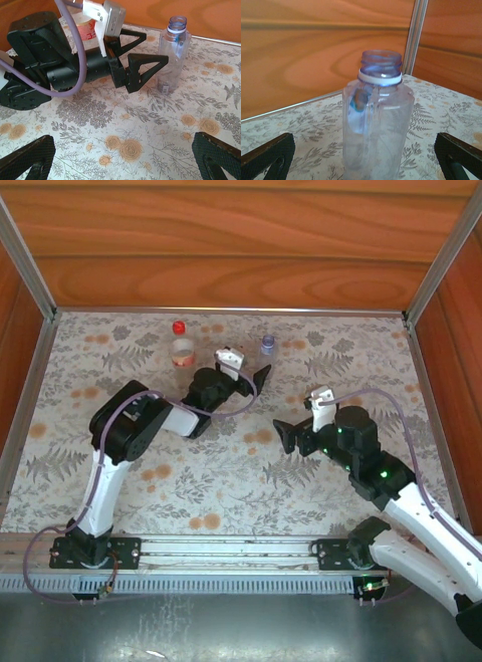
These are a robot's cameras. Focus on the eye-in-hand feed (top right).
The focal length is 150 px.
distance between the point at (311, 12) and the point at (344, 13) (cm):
9.0
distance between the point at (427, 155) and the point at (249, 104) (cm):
38.5
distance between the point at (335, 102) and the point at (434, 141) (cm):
24.1
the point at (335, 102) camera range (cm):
38.6
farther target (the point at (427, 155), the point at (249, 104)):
point at (249, 104)
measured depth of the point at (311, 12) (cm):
34.2
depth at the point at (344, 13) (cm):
39.5
